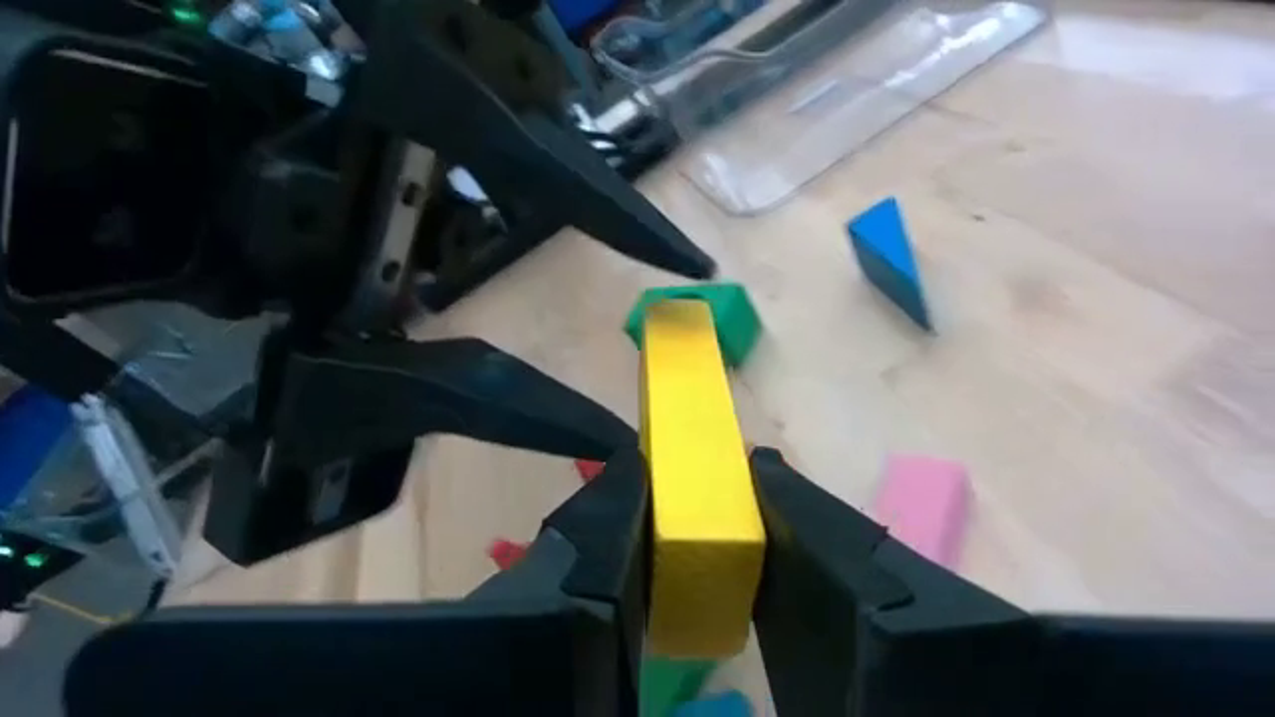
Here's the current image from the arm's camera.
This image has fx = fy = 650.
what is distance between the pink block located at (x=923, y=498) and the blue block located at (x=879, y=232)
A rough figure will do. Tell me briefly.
Around 13 cm, point to point.
